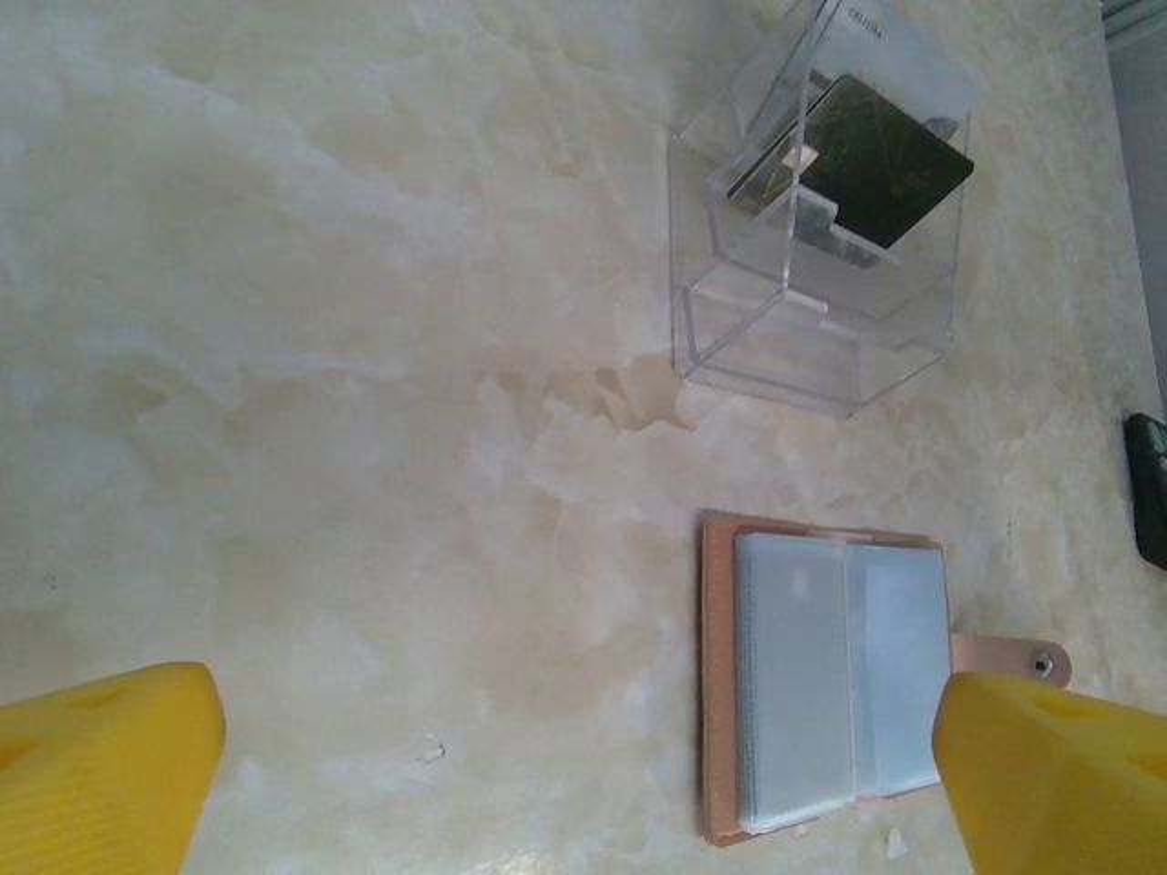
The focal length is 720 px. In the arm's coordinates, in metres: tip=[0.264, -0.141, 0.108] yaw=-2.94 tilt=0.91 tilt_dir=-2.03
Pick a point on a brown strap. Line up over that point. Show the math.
Brown strap: at (1040, 660)
Going straight down, the gripper lands at: (322, 658)
Error right in the picture ~ 0.308 m
Error up in the picture ~ -0.012 m
Picture right, in the arm's axes = (cos(yaw), sin(yaw)) = (cos(-2.94), sin(-2.94)) = (-0.980, -0.200)
Picture up, in the arm's axes = (-sin(yaw), cos(yaw)) = (0.200, -0.980)
Move = error right * picture right + error up * picture up = 0.308 * (-0.980, -0.200) + (-0.012) * (0.200, -0.980) = (-0.304, -0.050) m
New position = tip + move = (0.264, -0.141) + (-0.304, -0.050) = (-0.040, -0.191) m
Length of the move = sqrt((-0.304)**2 + (-0.050)**2) = 0.308 m
Lined up to begin with (within 0.02 m)? 0.308 >= 0.02, so no
